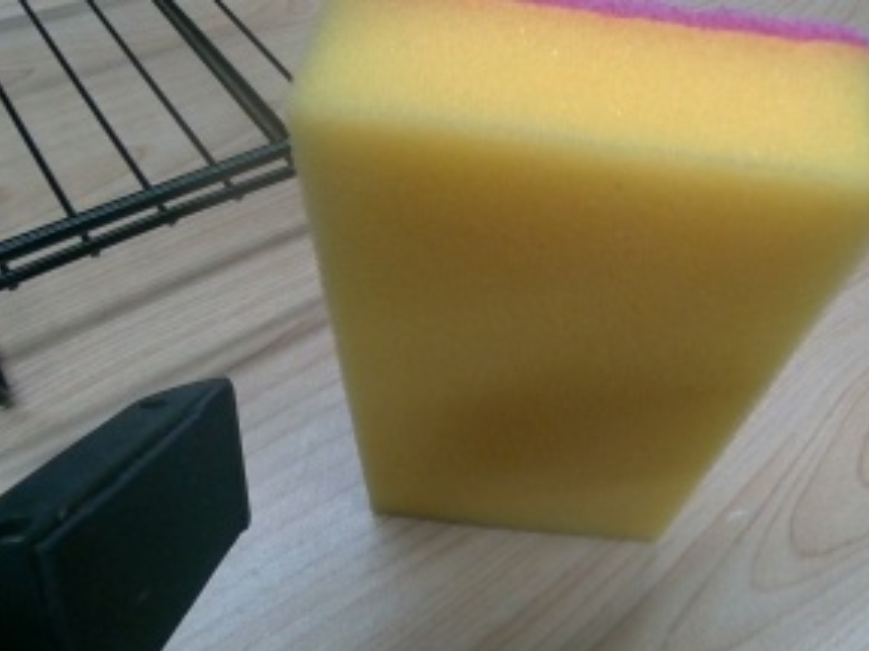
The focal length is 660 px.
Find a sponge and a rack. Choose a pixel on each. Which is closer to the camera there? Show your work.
Sponge: pixel (585, 274), depth ≈ 8.5 cm
Rack: pixel (52, 168), depth ≈ 21.3 cm
Compare the depths: 8.5 < 21.3
Closer to the camera: sponge
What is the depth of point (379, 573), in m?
0.150
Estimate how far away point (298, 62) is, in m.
0.256
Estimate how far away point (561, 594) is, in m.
0.150
